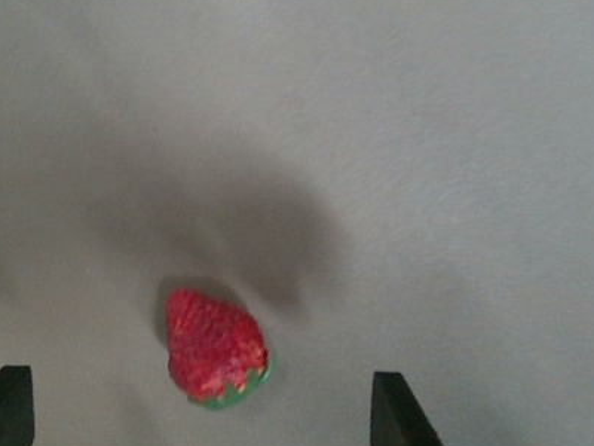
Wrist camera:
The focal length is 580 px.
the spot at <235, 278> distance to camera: 191mm
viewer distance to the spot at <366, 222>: 189mm
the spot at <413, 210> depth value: 190mm
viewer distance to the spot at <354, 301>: 196mm
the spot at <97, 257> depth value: 185mm
